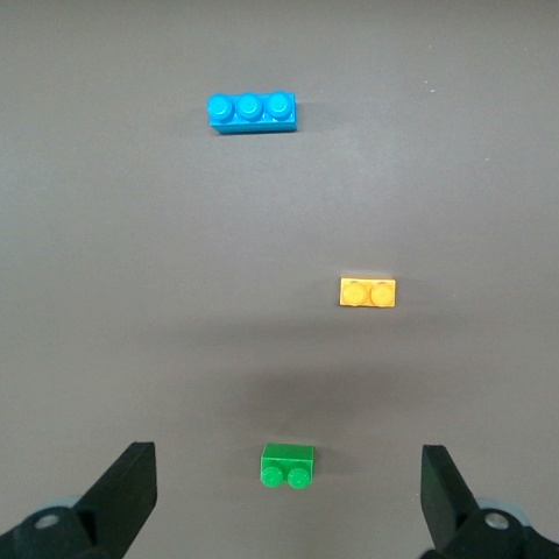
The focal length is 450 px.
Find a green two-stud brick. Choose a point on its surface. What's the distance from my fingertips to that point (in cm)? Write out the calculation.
Where the fingertips would meet: pixel (290, 455), depth ≈ 16.4 cm
Green two-stud brick: pixel (289, 465), depth ≈ 54.5 cm
Forward = object depth − fingertip depth = 54.5 − 16.4 = 38.1 cm
Right of the fingertips ≈ -2.6 cm
Down from the fingertips ≈ 15.7 cm
Total distance = √(forward² + right² + down²) = √(38.1² + (-2.6)² + 15.7²) = 41.3 cm
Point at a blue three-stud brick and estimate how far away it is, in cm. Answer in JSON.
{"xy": [252, 113], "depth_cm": 48.4}
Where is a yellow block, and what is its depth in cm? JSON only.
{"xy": [368, 292], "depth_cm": 51.1}
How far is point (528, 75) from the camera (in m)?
0.518
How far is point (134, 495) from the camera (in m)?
0.134
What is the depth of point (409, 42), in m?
0.515
